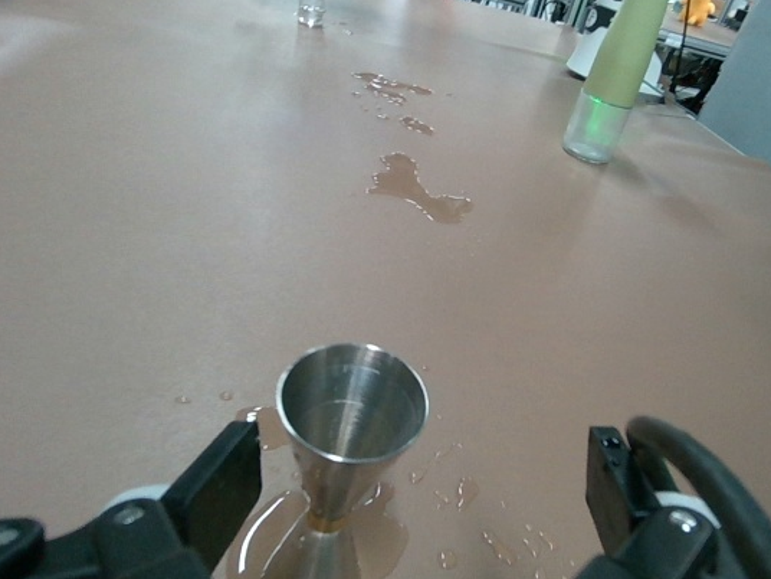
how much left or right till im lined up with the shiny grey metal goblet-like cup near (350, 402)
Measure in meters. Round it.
left by 0.03 m
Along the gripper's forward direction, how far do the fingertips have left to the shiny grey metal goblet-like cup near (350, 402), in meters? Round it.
about 0.03 m
